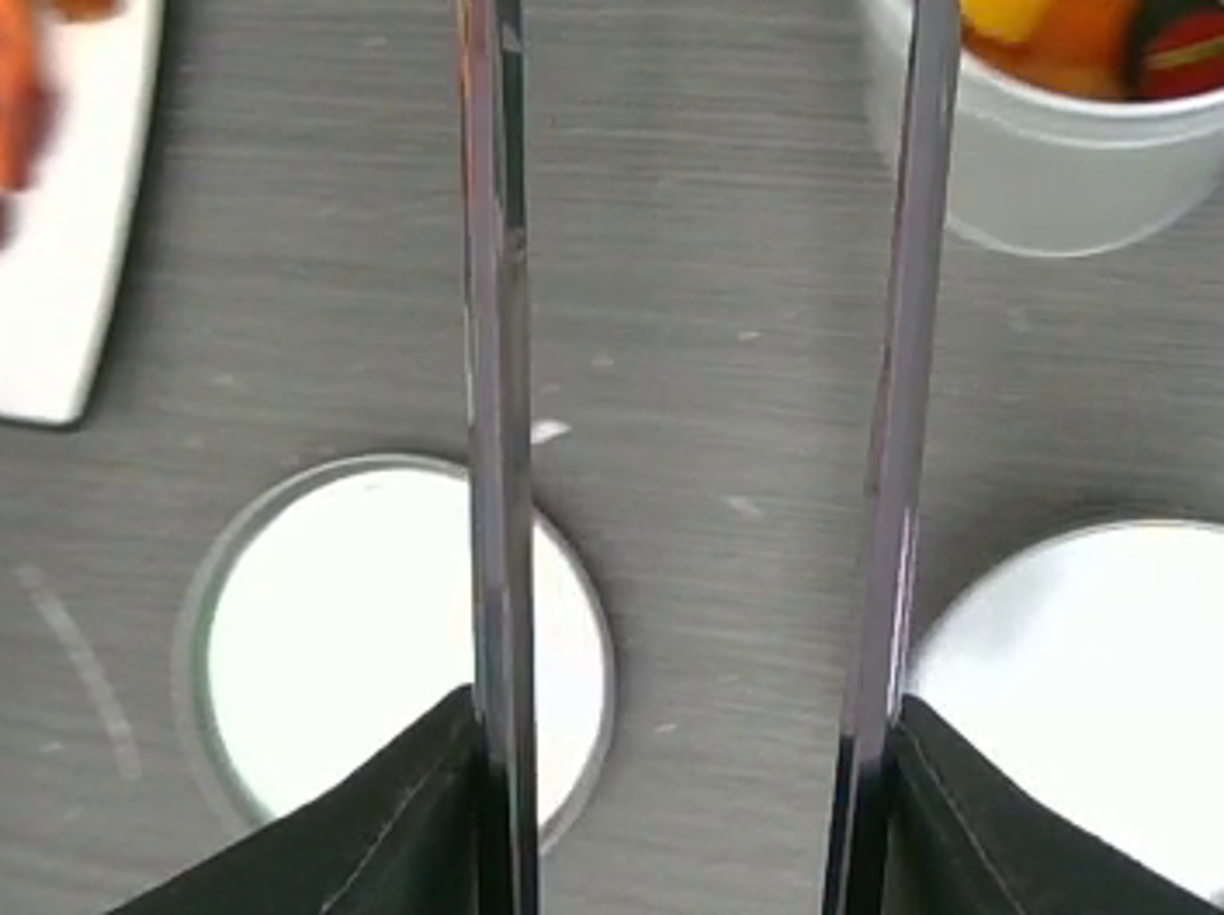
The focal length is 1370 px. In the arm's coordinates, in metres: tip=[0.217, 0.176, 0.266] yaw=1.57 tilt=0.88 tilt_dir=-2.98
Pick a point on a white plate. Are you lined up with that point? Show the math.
White plate: pixel (5, 334)
Going straight down, the gripper lands at: (867, 604)
Offset right in the image ≈ -0.266 m
Offset up in the image ≈ 0.083 m
Image right, in the arm's axes = (cos(yaw), sin(yaw)) = (cos(1.57), sin(1.57)) = (0.001, 1.000)
Image up, in the arm's axes = (-sin(yaw), cos(yaw)) = (-1.000, 0.001)
Move = offset right × image right + offset up × image up = -0.266 × (0.001, 1.000) + 0.083 × (-1.000, 0.001) = (-0.083, -0.266) m
New position = tip + move = (0.217, 0.176) + (-0.083, -0.266) = (0.134, -0.090) m
Distance to move = √((-0.083)² + (-0.266)²) = 0.279 m
Lined up (within 0.02 m)? 0.279 ≥ 0.02, so no
